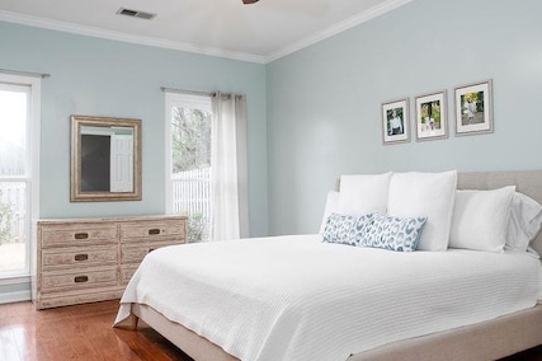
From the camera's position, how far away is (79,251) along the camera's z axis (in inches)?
160

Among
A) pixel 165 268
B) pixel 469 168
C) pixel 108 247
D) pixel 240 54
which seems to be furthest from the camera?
pixel 240 54

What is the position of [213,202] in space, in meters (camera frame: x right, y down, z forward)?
(-0.69, 0.27, 5.23)

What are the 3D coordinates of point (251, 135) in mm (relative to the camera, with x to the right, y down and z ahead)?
(-248, -569, 5658)

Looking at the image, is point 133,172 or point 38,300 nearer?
point 38,300

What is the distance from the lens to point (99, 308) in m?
3.93

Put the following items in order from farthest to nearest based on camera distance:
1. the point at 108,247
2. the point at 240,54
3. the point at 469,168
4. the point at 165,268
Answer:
the point at 240,54 > the point at 108,247 > the point at 469,168 > the point at 165,268

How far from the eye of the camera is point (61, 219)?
14.0 feet

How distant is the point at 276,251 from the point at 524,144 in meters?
1.88

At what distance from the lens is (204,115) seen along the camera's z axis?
17.7 feet

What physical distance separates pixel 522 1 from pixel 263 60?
10.5ft

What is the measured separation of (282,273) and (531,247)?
184 centimetres

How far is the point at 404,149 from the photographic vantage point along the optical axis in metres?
3.96

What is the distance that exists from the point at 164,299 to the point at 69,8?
2.94 metres

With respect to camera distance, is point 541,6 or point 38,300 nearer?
point 541,6

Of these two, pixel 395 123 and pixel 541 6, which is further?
pixel 395 123

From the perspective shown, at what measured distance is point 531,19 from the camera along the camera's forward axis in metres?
3.10

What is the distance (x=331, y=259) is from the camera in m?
2.57

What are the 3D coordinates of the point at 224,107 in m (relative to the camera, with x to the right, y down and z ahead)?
(-0.57, -0.87, 5.35)

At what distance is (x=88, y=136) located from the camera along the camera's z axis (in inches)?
179

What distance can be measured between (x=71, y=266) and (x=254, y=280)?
2.65m

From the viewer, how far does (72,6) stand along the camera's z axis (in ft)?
13.4

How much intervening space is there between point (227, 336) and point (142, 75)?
12.1 ft
